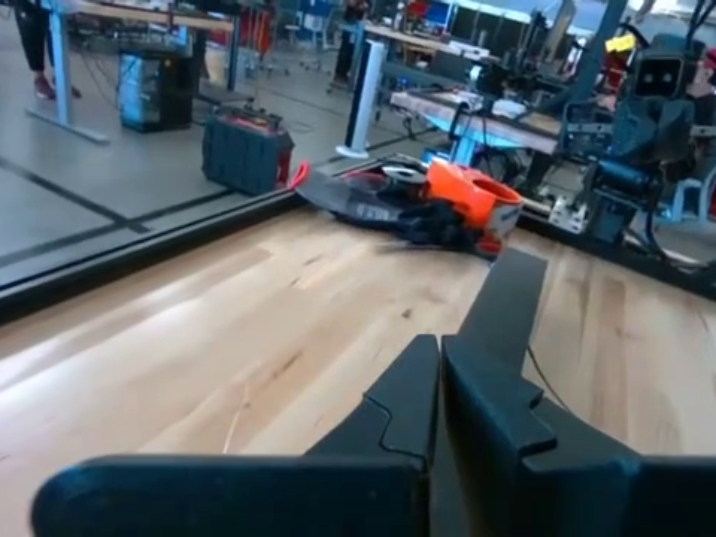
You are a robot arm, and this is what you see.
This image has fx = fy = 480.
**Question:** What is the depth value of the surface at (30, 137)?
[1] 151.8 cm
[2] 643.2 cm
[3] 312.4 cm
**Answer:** 3

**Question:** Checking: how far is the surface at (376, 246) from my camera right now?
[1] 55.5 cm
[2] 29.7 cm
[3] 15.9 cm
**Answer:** 1

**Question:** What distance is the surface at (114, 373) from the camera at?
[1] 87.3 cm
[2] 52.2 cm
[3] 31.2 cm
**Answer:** 3

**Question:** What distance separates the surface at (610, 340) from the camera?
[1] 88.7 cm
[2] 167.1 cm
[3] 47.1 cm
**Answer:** 3

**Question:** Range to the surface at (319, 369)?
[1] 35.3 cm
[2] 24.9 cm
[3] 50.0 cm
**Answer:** 1

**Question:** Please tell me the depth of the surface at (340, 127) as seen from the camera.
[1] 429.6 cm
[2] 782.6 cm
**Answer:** 1

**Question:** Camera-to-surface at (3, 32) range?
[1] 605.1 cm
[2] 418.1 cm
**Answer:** 2

